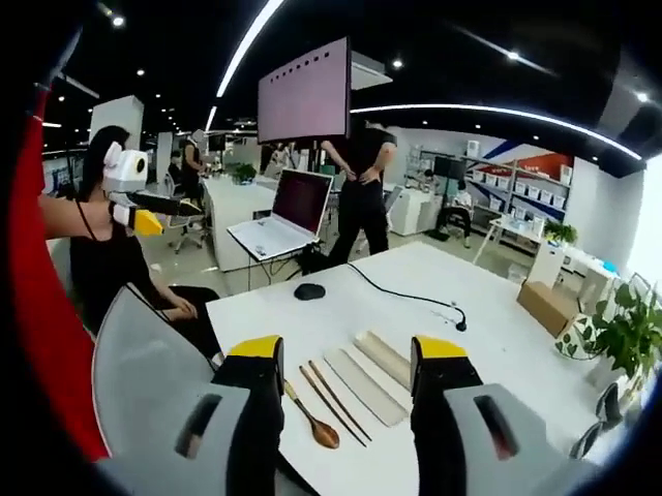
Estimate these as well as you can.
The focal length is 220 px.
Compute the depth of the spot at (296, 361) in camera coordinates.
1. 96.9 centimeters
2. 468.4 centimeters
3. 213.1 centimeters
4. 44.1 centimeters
4
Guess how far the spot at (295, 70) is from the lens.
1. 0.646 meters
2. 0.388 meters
1
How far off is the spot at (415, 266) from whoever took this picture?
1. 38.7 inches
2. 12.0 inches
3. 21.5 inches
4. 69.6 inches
1
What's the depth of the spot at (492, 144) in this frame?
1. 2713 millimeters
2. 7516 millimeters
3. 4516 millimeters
3
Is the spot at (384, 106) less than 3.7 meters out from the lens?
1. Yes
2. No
2
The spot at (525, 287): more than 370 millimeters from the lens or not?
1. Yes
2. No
1
